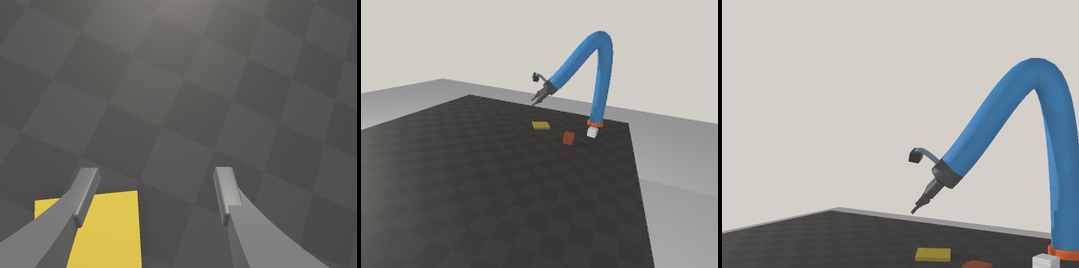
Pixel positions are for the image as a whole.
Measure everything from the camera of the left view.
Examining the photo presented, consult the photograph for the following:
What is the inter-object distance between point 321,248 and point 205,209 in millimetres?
124

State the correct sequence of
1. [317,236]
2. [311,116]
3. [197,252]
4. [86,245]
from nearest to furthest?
[86,245] < [197,252] < [317,236] < [311,116]

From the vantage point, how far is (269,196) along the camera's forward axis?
0.797 ft

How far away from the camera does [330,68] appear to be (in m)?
0.288

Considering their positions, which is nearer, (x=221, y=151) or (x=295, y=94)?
(x=221, y=151)

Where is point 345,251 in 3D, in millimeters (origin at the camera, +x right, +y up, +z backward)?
(168, -118, -245)

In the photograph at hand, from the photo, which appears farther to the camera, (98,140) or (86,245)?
(98,140)

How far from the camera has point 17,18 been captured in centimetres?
23.6

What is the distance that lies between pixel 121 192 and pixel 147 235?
4.5 cm

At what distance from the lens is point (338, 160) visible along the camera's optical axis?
265 millimetres

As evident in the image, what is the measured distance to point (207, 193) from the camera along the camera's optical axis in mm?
233

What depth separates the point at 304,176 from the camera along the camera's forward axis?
0.254m

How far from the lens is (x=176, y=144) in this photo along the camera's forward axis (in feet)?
0.779

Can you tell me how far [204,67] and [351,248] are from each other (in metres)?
0.238

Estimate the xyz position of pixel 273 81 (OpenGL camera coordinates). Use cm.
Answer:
(10.6, 5.8, -27.1)

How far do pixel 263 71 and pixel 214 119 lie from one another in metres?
0.082

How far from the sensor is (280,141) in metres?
0.257

